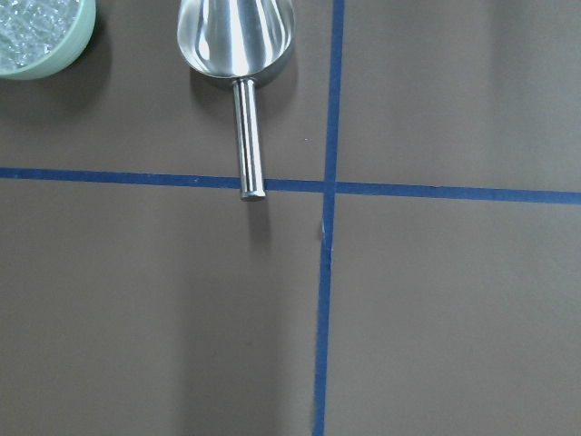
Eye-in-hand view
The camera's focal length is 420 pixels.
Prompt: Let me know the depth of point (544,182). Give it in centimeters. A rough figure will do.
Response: Its depth is about 35 centimeters.

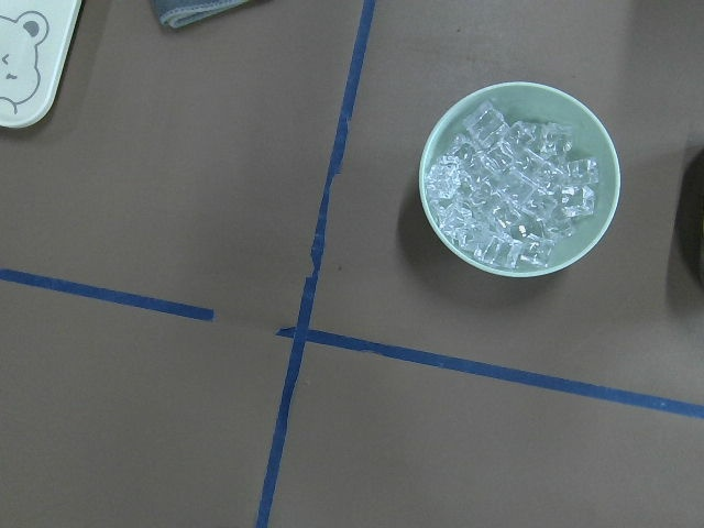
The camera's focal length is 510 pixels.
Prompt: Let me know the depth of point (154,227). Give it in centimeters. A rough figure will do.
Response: Its depth is about 42 centimeters.

